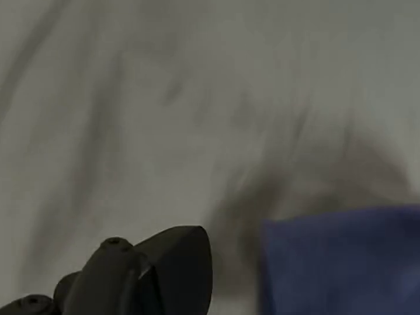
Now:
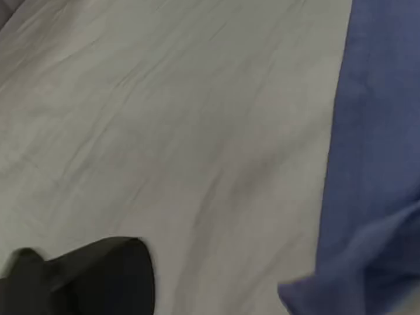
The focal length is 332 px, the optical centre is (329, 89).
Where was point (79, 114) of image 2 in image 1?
out of view
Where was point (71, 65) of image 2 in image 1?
out of view
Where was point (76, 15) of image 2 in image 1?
out of view
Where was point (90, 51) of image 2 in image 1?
out of view
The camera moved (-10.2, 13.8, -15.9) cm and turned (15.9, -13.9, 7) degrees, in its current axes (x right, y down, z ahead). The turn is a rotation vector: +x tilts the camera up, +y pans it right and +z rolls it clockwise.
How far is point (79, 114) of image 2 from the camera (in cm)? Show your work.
Match in image 1: out of view, so can't triangulate
Depth ≈ 23.4 cm
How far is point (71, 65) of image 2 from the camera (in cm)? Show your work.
Match in image 1: out of view, so can't triangulate
Depth ≈ 27.6 cm
